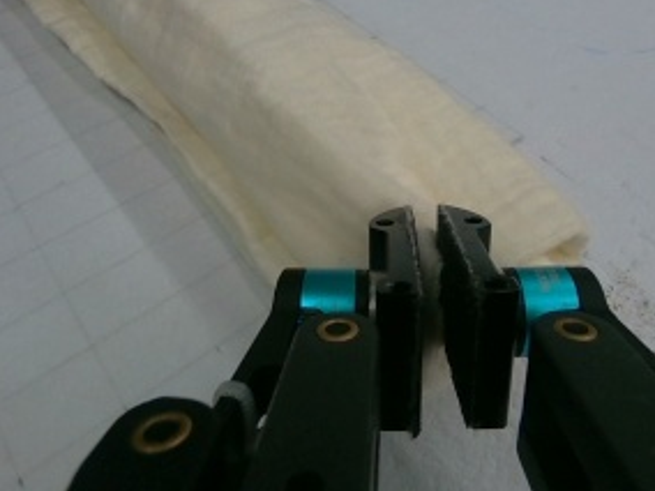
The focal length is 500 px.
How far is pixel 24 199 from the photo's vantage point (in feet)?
0.527

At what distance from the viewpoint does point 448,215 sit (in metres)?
0.097

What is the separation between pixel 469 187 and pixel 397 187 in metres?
0.026

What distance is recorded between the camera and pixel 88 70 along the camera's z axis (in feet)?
0.649

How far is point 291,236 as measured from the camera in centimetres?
12.8

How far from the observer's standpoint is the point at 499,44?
0.196 metres

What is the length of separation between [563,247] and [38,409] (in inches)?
5.21

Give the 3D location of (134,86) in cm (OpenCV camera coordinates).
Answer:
(-6.9, -5.8, 18.6)

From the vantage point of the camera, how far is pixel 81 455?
0.378 ft

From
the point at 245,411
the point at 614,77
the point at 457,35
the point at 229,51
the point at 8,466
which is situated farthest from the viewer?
the point at 457,35

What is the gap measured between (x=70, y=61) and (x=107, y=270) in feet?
0.352

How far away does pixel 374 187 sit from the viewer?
0.109 m

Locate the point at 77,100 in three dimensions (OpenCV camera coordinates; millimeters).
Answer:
(-90, -53, 188)

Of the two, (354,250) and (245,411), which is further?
(354,250)

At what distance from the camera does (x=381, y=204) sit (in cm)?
10.9

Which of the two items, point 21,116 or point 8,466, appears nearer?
point 8,466

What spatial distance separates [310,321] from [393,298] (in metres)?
0.013
